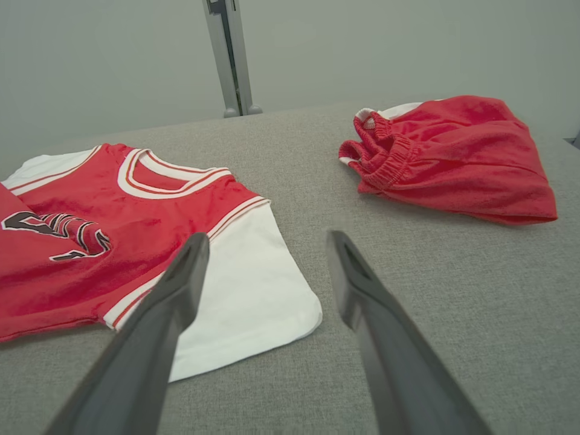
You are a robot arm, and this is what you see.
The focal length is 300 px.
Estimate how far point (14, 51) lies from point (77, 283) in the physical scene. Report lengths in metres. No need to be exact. 0.84
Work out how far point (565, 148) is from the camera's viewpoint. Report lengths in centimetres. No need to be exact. 38
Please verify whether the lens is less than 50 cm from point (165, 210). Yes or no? Yes
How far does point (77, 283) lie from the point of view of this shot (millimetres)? 220
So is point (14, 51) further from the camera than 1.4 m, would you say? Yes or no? No
